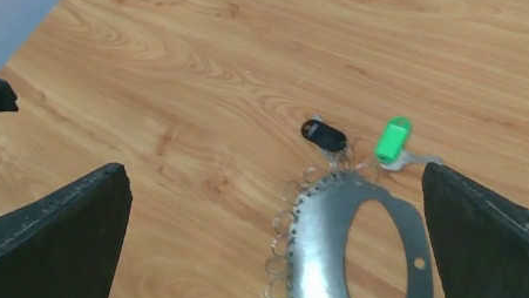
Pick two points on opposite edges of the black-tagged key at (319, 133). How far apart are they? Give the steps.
True span ≈ 4.8 cm
Endpoints: (302, 124), (345, 147)
Span in the image = sqrt((345 - 302)^2 + (147 - 124)^2) = 49 px
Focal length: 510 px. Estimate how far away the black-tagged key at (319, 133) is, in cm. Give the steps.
Distance = focal length * true span / span in the image = 510 * 4.8 / 49 = 50.0 cm
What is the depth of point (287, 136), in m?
0.496
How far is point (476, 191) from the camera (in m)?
0.113
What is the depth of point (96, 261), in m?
0.122
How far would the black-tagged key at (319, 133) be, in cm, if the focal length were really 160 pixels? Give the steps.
Distance = focal length * true span / span in the image = 160 * 4.8 / 49 = 15.7 cm
